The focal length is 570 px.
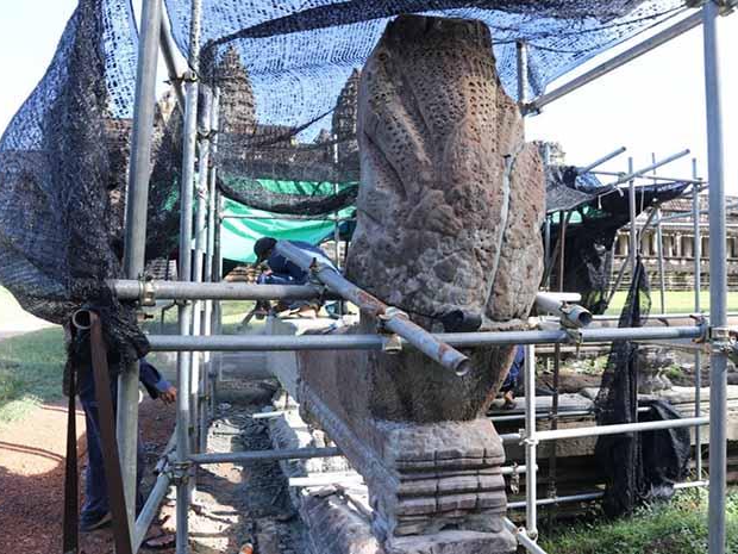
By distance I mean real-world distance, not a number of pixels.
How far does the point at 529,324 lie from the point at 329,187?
2.49 m

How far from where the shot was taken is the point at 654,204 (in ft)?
21.9

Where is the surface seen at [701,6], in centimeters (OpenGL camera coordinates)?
(115, 94, -195)

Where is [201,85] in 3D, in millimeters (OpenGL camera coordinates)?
(-931, 1070, -3242)

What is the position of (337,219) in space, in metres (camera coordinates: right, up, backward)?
(-0.29, 0.53, -5.37)

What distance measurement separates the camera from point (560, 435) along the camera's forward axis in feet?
10.5

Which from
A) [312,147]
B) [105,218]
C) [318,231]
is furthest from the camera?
[318,231]

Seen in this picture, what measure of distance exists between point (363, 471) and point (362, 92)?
141cm

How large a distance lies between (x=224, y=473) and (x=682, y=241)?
23.8 metres

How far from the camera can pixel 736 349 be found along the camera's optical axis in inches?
71.4

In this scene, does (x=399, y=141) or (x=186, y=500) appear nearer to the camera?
(x=399, y=141)

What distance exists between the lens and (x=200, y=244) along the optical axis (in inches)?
139

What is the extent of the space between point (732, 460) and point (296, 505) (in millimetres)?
4343

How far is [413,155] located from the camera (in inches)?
74.9

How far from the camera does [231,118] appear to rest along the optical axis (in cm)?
378

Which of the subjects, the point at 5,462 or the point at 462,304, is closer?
the point at 462,304

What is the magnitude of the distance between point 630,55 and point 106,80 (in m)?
2.04

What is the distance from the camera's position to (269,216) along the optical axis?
5.91 metres

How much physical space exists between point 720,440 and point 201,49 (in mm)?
2717

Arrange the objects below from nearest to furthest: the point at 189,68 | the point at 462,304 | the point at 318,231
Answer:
the point at 462,304 → the point at 189,68 → the point at 318,231

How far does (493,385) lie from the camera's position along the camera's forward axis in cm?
199

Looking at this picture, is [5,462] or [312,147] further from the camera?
[5,462]

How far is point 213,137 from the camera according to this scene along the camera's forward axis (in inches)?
140
